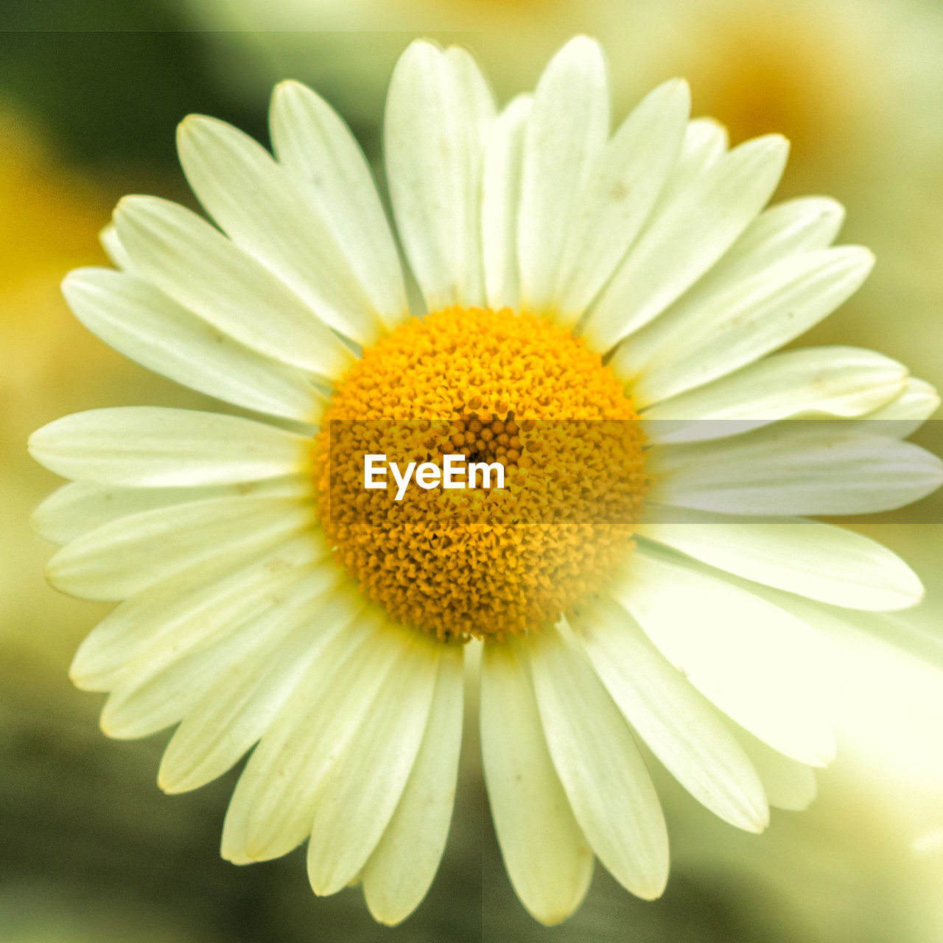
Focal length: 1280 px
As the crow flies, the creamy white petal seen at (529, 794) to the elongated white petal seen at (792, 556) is 1.6 centimetres.
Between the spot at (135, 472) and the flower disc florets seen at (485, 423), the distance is 1.6 centimetres.
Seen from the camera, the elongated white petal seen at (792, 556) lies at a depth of 5.7 centimetres.
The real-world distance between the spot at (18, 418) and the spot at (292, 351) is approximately 1.6 centimetres.
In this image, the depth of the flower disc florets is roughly 5.6 centimetres.
